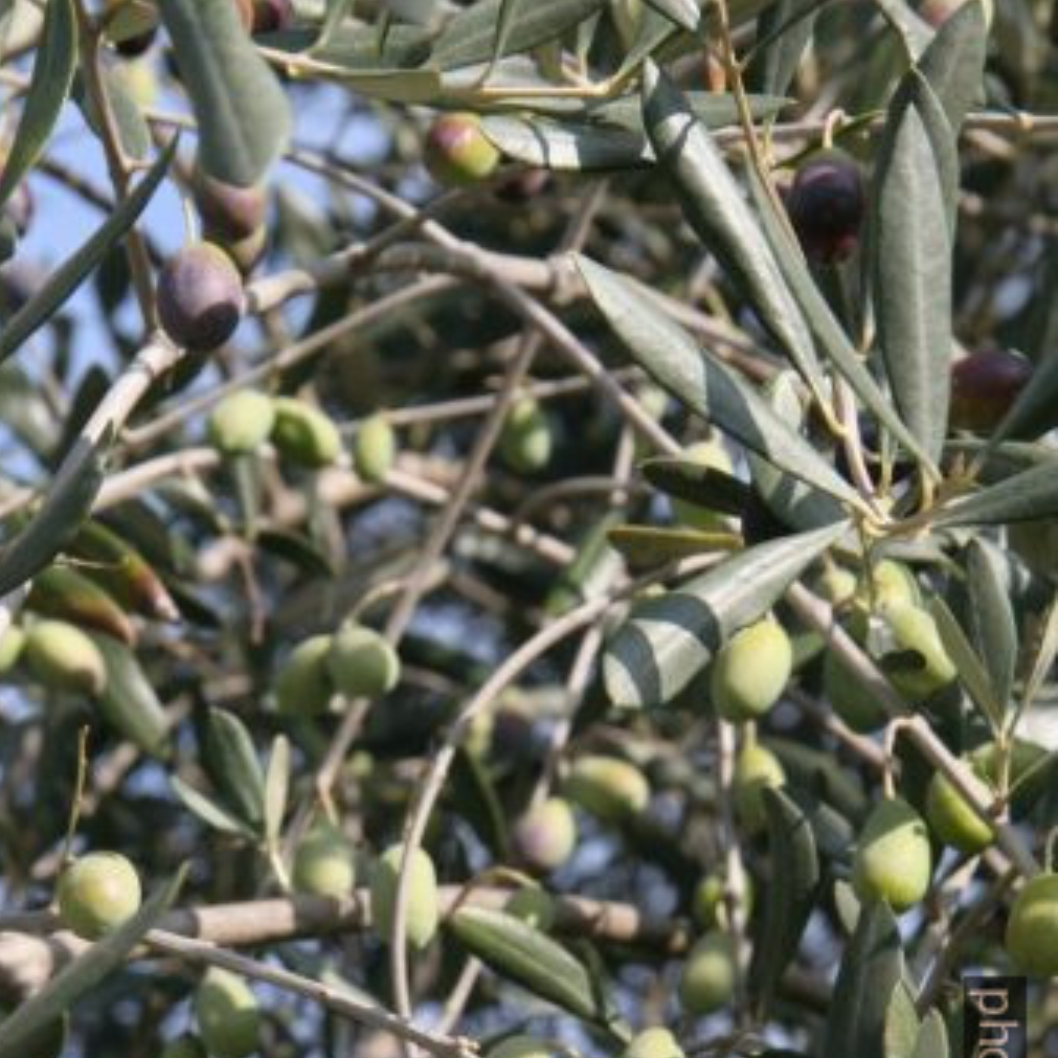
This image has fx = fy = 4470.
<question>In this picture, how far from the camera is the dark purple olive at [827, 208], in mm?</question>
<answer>796</answer>
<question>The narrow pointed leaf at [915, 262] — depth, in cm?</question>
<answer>73.3</answer>
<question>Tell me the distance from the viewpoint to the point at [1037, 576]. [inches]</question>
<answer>31.7</answer>
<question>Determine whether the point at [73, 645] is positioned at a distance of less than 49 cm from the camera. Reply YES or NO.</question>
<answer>NO</answer>
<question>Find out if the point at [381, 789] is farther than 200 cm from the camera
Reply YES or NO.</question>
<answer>NO</answer>
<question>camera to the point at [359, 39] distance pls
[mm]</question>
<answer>766</answer>
